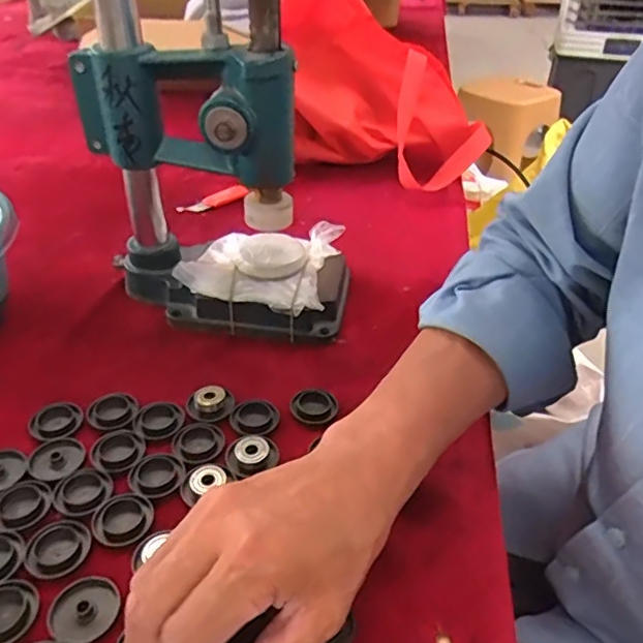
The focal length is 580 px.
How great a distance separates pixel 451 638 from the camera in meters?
0.289

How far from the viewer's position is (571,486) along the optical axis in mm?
490

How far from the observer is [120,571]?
306 mm

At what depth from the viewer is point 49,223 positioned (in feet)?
2.038

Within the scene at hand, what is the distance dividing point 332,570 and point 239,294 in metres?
0.264

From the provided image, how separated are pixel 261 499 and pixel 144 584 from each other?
58 mm

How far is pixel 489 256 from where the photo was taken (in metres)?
0.392

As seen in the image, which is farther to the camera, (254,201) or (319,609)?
(254,201)

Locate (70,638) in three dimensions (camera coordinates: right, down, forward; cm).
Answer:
(-12.2, 15.4, 28.0)

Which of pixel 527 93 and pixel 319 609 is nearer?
pixel 319 609

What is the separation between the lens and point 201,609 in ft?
0.737

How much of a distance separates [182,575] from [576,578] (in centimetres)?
29.2

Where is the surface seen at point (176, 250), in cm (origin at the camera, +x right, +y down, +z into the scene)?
(-12.8, -6.2, 50.7)

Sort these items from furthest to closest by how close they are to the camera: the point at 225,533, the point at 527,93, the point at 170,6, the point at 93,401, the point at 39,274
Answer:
the point at 527,93
the point at 170,6
the point at 39,274
the point at 93,401
the point at 225,533

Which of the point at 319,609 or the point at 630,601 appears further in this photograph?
the point at 630,601

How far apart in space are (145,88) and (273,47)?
9.8cm

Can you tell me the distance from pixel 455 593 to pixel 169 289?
1.057 feet

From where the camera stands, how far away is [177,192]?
0.664 m

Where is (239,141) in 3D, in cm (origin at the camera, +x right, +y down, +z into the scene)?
(-5.8, -12.7, 40.5)

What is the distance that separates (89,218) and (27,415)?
0.316 meters

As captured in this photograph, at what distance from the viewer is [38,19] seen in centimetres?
126.3

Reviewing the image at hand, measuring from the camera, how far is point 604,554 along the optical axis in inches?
13.66

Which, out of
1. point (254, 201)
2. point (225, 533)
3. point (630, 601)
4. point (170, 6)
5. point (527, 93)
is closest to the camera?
point (225, 533)
